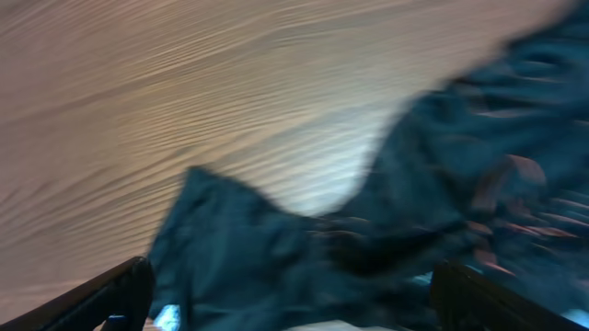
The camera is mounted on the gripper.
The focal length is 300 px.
**Question:** Distance from the jaw tips to the dark garment at (473, 196) along the approach axis in mm? Roughly is fine. Leave out the unit.
**Answer:** 144

**Question:** Tell me whether the dark garment at (473, 196) is left or right of the end effector.
**Answer:** right

